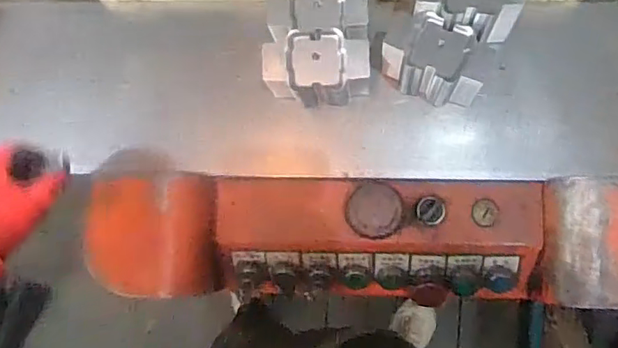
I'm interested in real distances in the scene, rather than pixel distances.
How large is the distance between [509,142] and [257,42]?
298mm

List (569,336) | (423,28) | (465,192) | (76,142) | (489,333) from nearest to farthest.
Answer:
(423,28) < (465,192) < (76,142) < (569,336) < (489,333)

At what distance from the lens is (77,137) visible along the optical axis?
65.1 cm

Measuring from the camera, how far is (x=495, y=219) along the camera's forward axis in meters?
0.572

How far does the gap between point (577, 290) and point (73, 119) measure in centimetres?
58.4

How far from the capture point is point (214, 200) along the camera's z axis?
0.599 meters

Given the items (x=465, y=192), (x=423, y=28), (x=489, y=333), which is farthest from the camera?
(x=489, y=333)

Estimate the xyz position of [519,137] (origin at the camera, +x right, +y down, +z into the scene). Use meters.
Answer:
(0.231, -0.040, 0.582)

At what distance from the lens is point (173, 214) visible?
0.584 metres

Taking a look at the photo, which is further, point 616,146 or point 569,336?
point 569,336

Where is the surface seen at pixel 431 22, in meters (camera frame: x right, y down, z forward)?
(0.118, -0.146, 0.515)

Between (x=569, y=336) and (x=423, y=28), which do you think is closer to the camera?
(x=423, y=28)

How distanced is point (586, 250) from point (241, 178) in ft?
1.198

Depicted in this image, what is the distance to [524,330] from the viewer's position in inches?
53.27

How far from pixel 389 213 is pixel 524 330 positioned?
0.994 m

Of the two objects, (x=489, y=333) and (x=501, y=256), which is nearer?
(x=501, y=256)

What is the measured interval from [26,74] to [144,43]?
0.143 m

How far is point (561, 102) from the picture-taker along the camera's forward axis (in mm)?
582

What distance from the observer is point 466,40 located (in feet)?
1.680

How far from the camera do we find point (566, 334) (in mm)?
1215

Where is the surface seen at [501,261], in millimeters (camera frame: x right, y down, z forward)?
(211, 95, 585)

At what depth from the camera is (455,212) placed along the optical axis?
1.872 feet

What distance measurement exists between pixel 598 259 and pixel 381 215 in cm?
21.9
